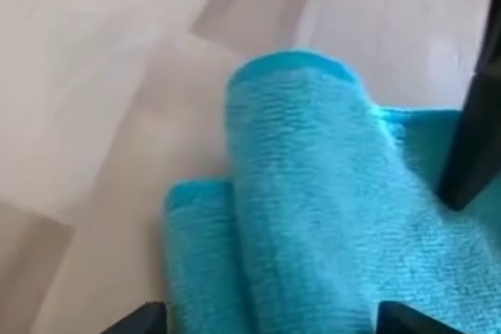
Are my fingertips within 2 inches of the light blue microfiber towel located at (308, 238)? yes
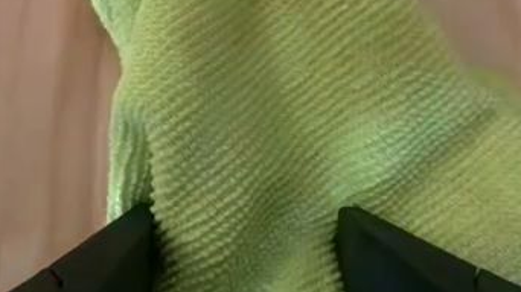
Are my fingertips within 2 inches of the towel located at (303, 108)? yes
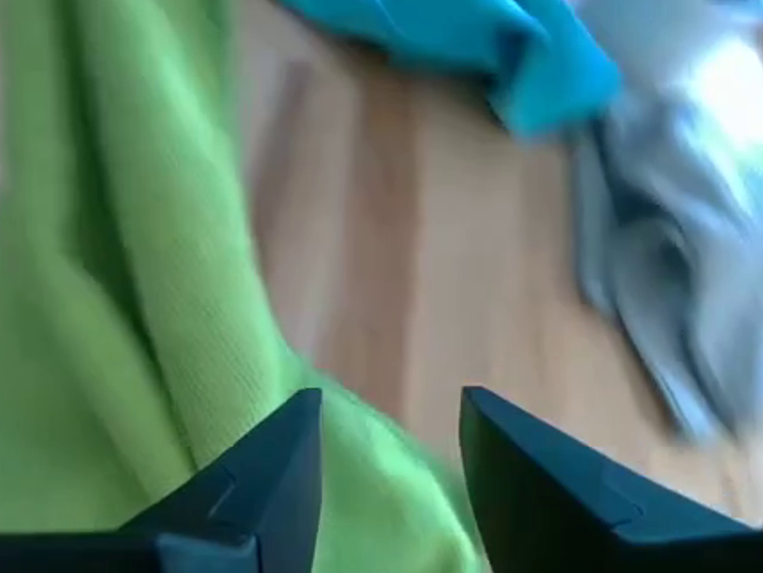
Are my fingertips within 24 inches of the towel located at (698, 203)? yes
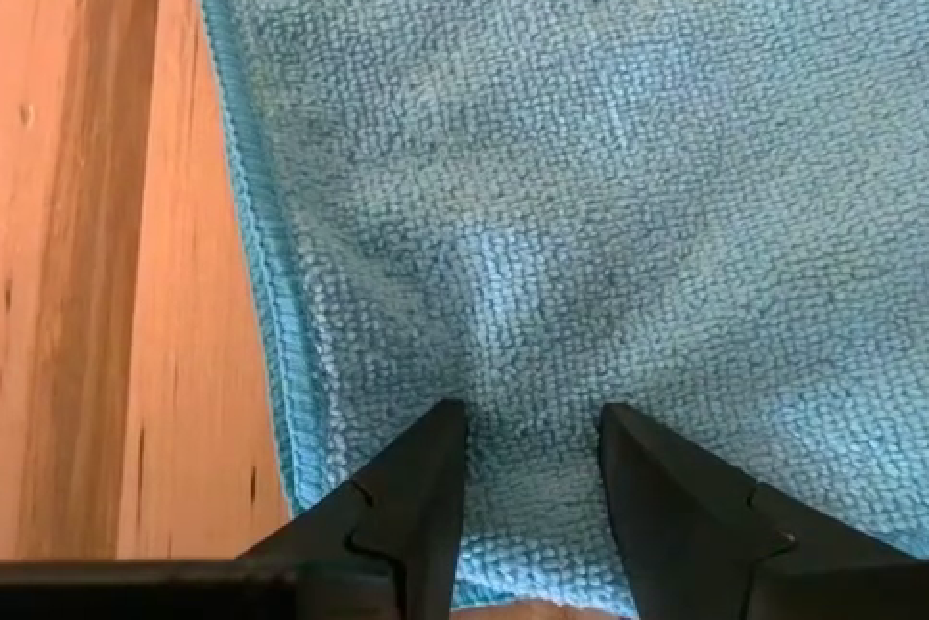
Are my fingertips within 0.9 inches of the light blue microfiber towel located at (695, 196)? no
